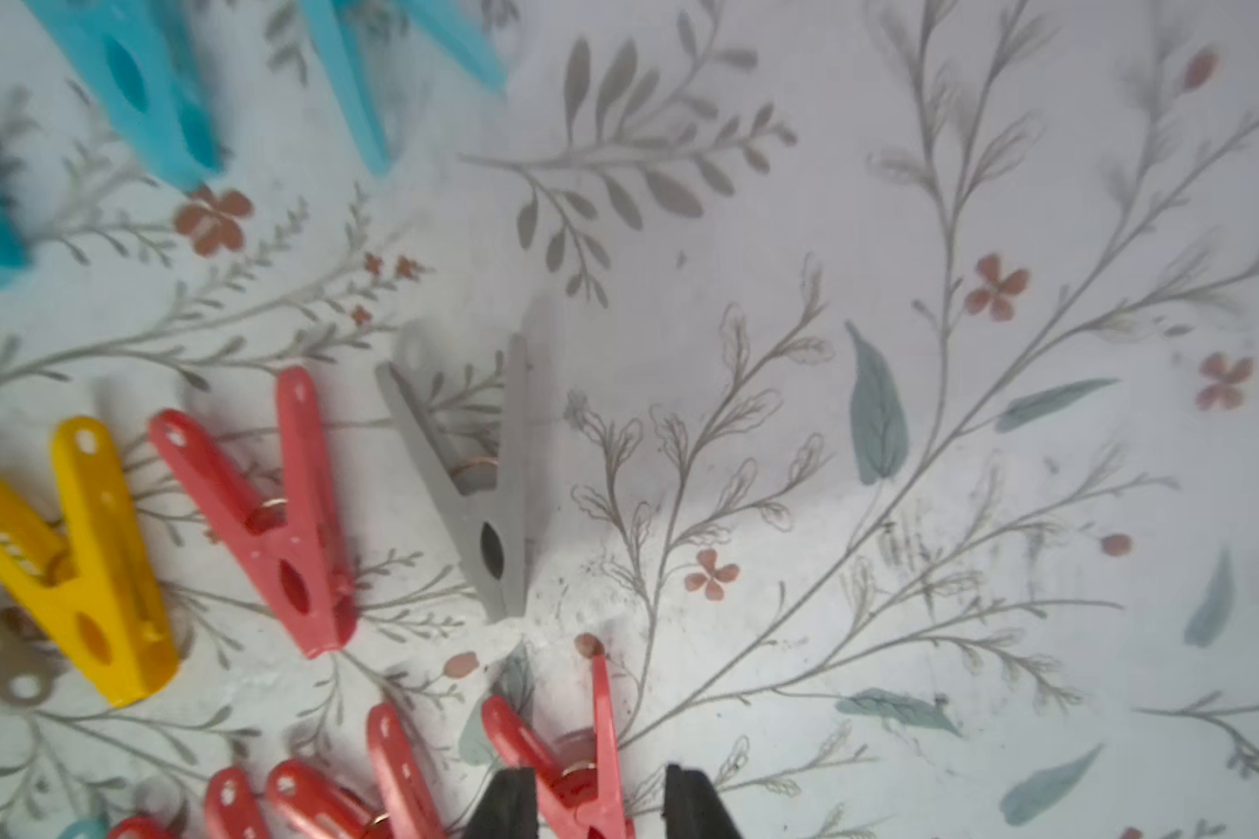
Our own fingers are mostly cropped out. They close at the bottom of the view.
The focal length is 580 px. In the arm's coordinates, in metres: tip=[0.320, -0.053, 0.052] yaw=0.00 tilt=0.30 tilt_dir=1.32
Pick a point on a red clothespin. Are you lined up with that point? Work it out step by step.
Red clothespin: pixel (585, 812)
Where the gripper would land: (587, 671)
Error right in the picture: about -0.001 m
Error up in the picture: about -0.029 m
Picture right, in the arm's axes = (cos(yaw), sin(yaw)) = (cos(0.00), sin(0.00)) = (1.000, 0.000)
Picture up, in the arm's axes = (-sin(yaw), cos(yaw)) = (0.000, 1.000)
Move = error right * picture right + error up * picture up = -0.001 * (1.000, 0.000) + (-0.029) * (0.000, 1.000) = (-0.001, -0.029) m
Target = tip + move = (0.320, -0.053) + (-0.001, -0.029) = (0.319, -0.082) m
Length of the move = sqrt((-0.001)^2 + (-0.029)^2) = 0.029 m
Lined up (within 0.02 m)? 0.029 >= 0.02, so no
